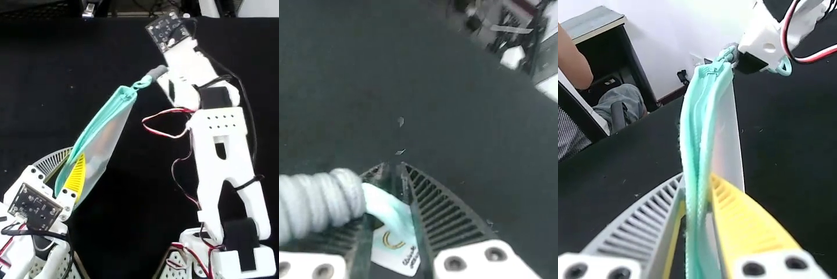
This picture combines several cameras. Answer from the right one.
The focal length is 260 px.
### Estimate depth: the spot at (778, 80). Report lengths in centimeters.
48.7 centimeters

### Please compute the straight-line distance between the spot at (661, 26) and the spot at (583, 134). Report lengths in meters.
1.198 meters

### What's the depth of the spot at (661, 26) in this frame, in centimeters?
166.6 centimeters

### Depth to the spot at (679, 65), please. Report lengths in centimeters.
186.8 centimeters

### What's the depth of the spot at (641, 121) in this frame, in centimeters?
51.6 centimeters

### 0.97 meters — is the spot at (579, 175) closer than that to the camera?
yes

